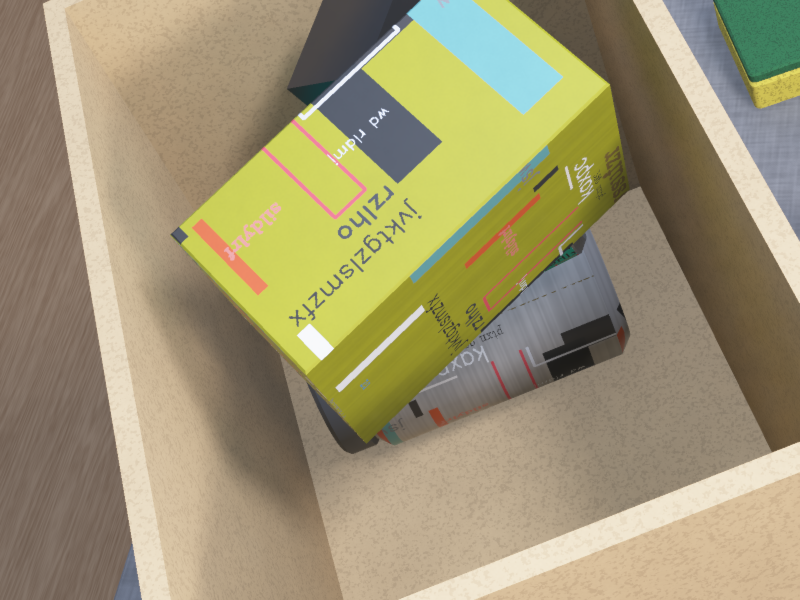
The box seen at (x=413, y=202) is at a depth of 48 cm.
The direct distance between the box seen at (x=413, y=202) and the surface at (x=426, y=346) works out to 6 cm.
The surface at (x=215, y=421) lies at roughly 57 cm from the camera.
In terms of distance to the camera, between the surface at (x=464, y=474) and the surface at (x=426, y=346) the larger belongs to the surface at (x=464, y=474).
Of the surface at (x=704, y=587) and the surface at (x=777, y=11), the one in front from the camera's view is the surface at (x=704, y=587).
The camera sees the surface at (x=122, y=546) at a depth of 153 cm.
